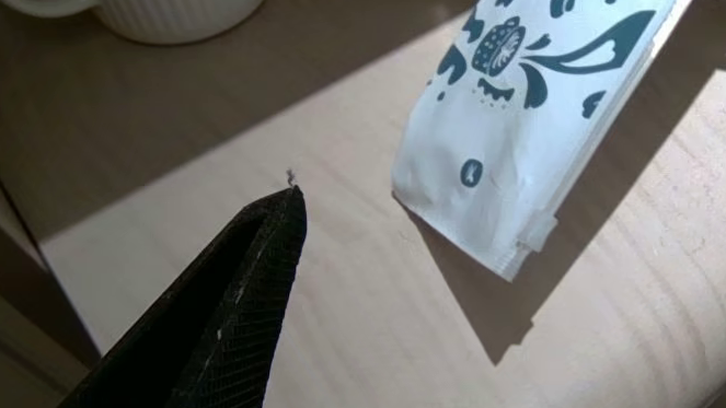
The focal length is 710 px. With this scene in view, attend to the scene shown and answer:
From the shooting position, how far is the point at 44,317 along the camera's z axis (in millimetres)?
323

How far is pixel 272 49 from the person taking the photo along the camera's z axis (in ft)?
1.17

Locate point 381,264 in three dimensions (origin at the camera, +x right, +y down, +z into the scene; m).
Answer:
(0.008, 0.023, 0.278)

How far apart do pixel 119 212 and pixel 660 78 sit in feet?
0.80

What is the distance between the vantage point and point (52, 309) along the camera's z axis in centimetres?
32.1

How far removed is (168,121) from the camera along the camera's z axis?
33.7cm

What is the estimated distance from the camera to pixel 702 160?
0.29 metres

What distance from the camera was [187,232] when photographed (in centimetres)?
29.9

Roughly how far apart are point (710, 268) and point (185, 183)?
21.7 cm

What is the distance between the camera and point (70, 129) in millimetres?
340

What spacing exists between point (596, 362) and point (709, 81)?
15.7 centimetres

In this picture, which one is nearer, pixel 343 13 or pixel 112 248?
pixel 112 248

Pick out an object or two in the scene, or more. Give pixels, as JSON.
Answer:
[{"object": "printed bag", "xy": [561, 32]}]

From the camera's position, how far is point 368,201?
0.971ft

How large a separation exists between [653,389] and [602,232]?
0.215 ft

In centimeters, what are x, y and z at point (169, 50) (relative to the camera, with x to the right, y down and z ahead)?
(-8.9, -7.2, 36.3)
